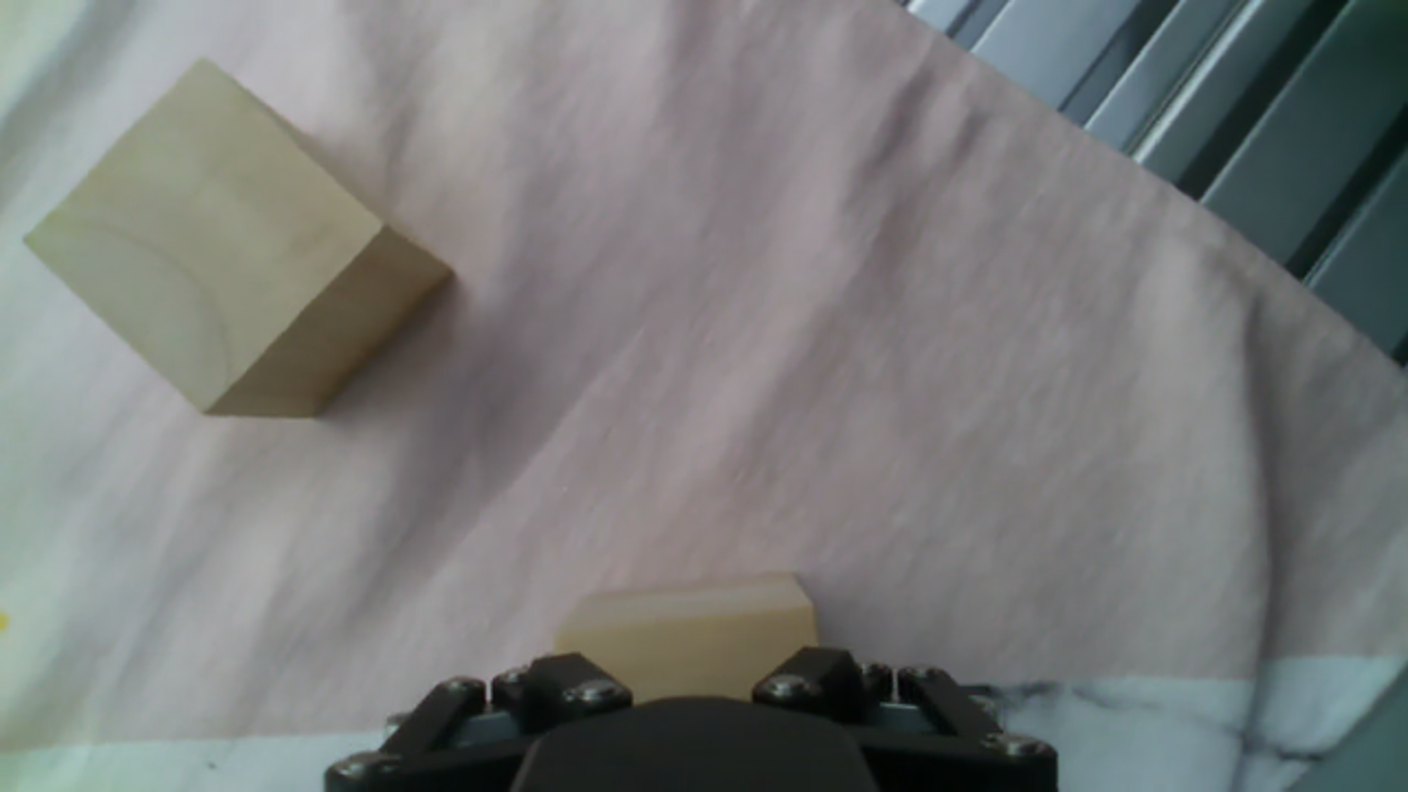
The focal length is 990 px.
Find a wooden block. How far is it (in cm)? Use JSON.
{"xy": [243, 267], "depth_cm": 22.7}
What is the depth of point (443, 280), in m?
0.285
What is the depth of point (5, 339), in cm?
28.5
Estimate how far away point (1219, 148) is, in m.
0.291
